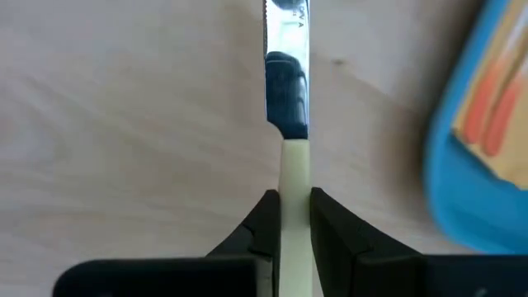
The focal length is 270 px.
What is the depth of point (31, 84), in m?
0.107
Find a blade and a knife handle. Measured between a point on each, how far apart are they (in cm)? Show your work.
Blade: pixel (286, 12), depth ≈ 9.2 cm
Knife handle: pixel (294, 180), depth ≈ 10.0 cm
Difference in the image plane ≈ 5.9 cm
Depth difference = 10.0 - 9.2 = 0.8 cm
Distance = √(difference in the image plane² + depth difference²) = √(5.9² + 0.8²) = 6.0 cm
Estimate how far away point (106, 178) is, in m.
0.122
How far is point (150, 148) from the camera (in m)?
0.125
